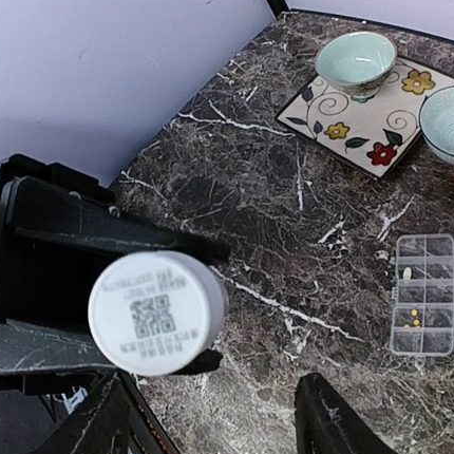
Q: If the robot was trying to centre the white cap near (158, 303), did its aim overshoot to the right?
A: yes
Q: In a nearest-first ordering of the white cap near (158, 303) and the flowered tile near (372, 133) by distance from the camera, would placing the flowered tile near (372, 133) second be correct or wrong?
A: correct
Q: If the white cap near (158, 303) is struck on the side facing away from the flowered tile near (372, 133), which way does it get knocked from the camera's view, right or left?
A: right
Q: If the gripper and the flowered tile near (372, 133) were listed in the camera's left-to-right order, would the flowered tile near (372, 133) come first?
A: no
